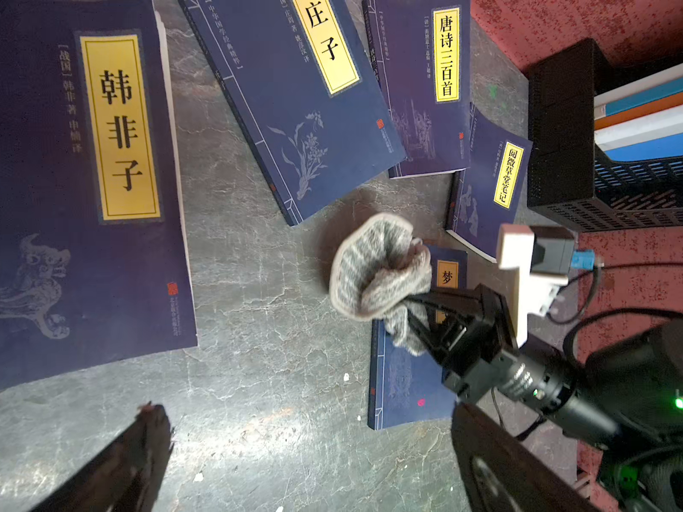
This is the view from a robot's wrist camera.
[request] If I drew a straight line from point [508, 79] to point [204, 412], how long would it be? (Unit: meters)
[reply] approx 0.645 m
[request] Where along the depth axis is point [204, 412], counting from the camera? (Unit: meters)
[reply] 0.203 m.
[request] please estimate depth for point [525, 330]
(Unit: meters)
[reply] I'd say 0.256 m.
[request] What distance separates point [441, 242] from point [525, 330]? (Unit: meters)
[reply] Around 0.159 m, point to point.
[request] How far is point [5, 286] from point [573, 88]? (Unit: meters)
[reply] Somewhere around 0.736 m.
